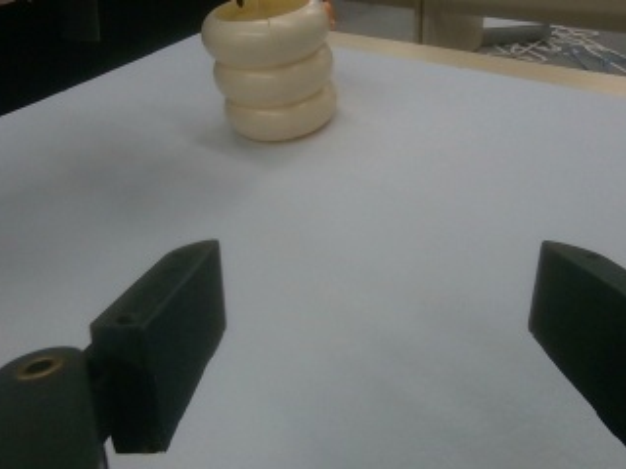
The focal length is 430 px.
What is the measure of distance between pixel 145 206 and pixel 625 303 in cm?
31.8

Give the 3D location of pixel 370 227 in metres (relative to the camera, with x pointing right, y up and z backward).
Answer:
(0.039, 0.005, -0.281)

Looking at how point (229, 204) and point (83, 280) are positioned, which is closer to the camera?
point (83, 280)

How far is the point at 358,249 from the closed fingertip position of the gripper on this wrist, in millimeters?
156

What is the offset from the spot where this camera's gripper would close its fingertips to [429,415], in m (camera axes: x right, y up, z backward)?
(0.037, -0.074, -0.075)

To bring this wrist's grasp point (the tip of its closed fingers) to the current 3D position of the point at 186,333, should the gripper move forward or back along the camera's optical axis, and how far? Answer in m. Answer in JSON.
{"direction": "back", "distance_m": 0.033}

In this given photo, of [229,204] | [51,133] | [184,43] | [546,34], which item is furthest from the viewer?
[546,34]

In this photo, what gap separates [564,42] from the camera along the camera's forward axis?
6.684 ft

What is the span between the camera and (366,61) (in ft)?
1.60

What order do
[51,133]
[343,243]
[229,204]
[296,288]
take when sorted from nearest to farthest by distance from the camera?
[296,288] < [343,243] < [229,204] < [51,133]

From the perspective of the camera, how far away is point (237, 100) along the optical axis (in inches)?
14.26

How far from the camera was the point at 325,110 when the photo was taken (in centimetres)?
37.0

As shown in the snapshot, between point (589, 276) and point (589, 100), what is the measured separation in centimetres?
36.8

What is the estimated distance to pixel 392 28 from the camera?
2.28 meters

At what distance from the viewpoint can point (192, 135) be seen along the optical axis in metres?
0.40

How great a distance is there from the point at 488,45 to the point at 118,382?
2451mm

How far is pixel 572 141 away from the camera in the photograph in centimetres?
32.1

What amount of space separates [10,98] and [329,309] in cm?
51.8

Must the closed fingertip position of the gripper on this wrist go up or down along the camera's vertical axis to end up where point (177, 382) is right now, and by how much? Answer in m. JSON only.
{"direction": "down", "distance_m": 0.019}

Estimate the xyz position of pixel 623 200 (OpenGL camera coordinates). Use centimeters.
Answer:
(20.3, 2.2, -26.5)

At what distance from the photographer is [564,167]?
30.0cm

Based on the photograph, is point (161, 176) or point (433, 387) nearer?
point (433, 387)

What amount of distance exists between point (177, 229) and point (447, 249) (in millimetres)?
184

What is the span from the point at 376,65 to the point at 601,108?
0.23 metres

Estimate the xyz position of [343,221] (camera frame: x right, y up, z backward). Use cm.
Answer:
(2.1, 0.9, -28.9)

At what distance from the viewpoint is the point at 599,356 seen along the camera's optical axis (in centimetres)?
7.6

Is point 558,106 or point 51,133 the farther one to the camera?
point 51,133
